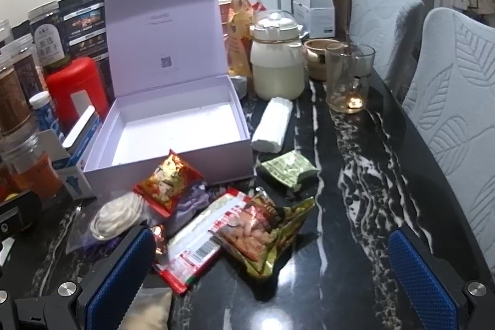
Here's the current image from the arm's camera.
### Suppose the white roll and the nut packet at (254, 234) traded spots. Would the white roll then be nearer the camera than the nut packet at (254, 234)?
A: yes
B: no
A

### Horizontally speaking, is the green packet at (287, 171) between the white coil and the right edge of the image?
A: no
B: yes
B

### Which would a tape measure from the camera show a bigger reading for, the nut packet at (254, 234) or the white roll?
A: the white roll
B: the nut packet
A

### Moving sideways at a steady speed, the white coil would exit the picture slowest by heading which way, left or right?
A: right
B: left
A

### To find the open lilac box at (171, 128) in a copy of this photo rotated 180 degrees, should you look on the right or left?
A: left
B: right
B

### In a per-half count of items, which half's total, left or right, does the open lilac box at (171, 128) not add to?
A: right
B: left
A

